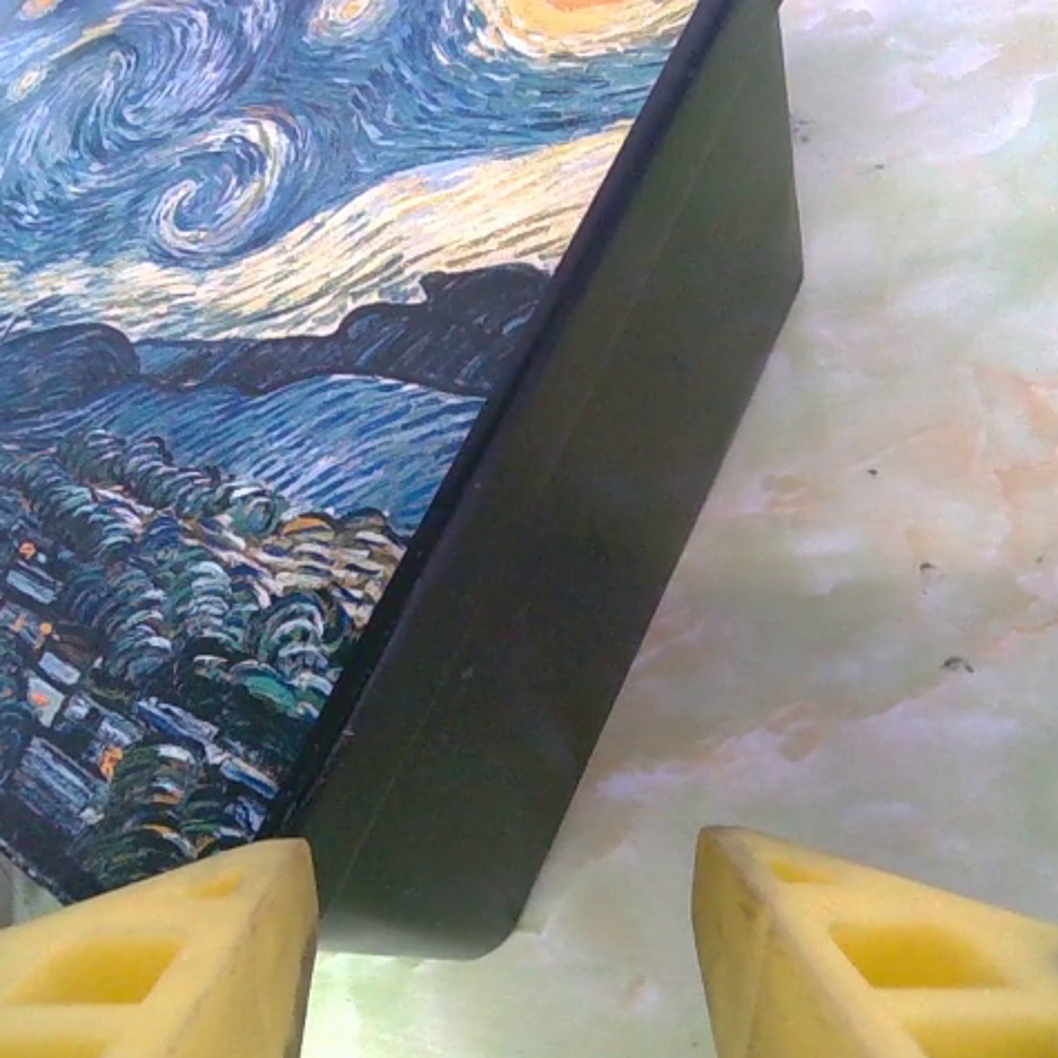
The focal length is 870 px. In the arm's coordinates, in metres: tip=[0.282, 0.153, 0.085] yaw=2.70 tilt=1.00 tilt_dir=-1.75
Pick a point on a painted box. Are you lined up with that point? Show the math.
Painted box: at (214, 335)
Spot straight below the gripper: (662, 932)
Gap right in the picture ≈ -0.039 m
Gap up in the picture ≈ 0.078 m
Picture right, in the arm's axes = (cos(yaw), sin(yaw)) = (cos(2.70), sin(2.70)) = (-0.904, 0.427)
Picture up, in the arm's axes = (-sin(yaw), cos(yaw)) = (-0.427, -0.904)
Move = gap right × picture right + gap up × picture up = -0.039 × (-0.904, 0.427) + 0.078 × (-0.427, -0.904) = (0.002, -0.087) m
New position = tip + move = (0.282, 0.153) + (0.002, -0.087) = (0.284, 0.066) m
Length of the move = √(0.002² + (-0.087)²) = 0.087 m
Lined up (within 0.02 m)? 0.087 ≥ 0.02, so no
